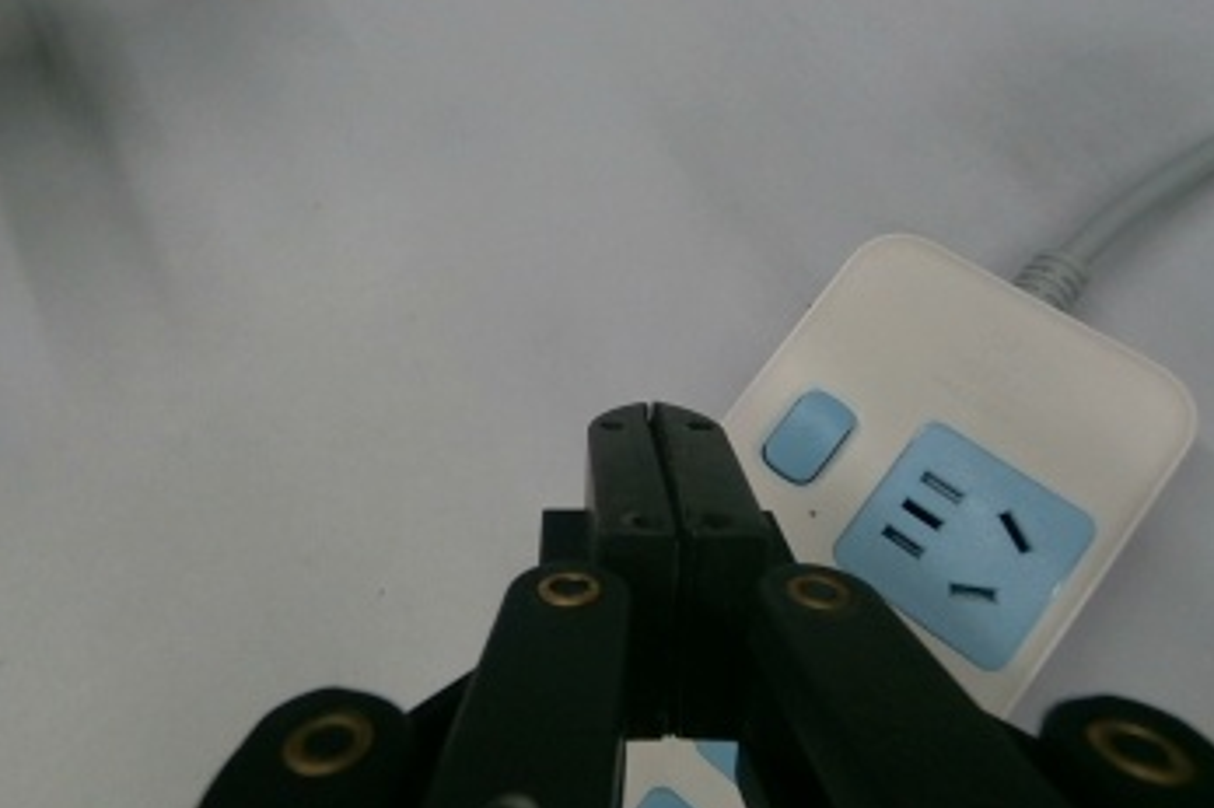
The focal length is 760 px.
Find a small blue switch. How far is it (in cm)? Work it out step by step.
Pixel: (809, 431)
Endpoints: (777, 474), (836, 400)
Size in pixels = √((836 - 777)² + (474 - 400)²) = 95 px
True size ≈ 1.9 cm
Distance from the camera = focal length × true size / size in pixels = 760 × 1.9 / 95 = 15.2 cm
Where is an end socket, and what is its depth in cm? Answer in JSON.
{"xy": [963, 547], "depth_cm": 13.6}
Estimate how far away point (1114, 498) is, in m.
0.134
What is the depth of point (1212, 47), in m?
0.185
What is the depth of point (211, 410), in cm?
21.2
